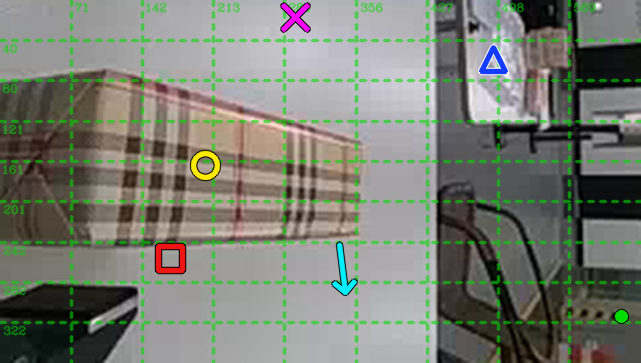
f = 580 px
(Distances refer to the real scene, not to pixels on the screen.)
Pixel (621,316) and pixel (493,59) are 7.087 m apart.
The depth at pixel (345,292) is 0.422 m.
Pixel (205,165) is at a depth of 0.124 m.
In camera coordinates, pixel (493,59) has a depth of 1.201 m.
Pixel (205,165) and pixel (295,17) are 0.257 m apart.
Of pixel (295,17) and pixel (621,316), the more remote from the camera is pixel (621,316).
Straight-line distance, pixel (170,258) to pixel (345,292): 0.175 m.
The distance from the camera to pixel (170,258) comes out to 0.277 m.
